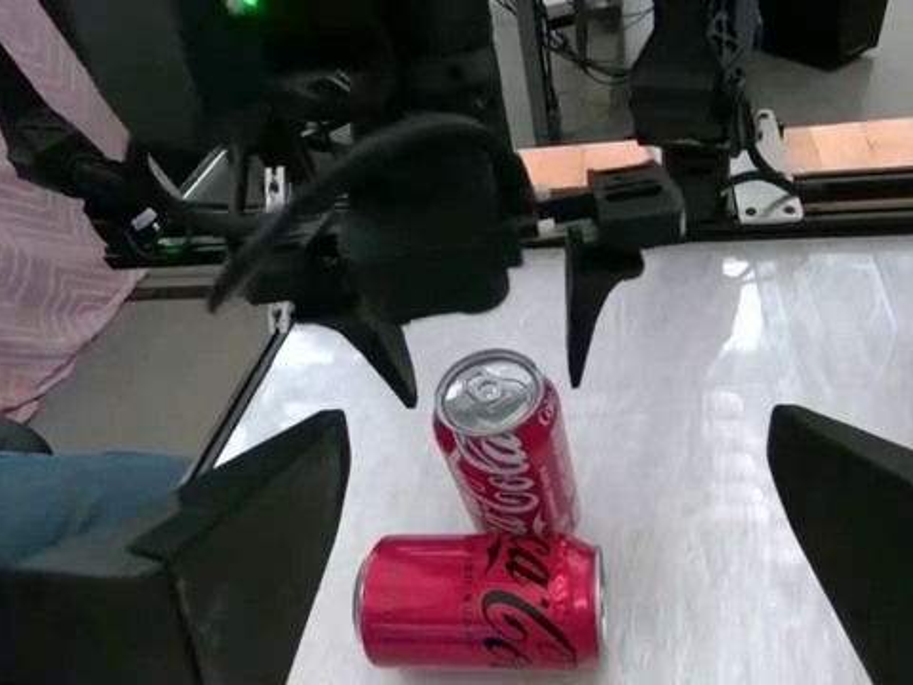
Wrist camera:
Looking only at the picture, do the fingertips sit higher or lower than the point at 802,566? higher
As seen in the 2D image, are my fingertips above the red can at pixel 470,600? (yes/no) yes
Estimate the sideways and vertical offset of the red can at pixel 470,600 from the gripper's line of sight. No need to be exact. left by 2 centimeters; down by 16 centimeters
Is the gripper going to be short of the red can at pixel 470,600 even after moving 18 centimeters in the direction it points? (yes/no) no
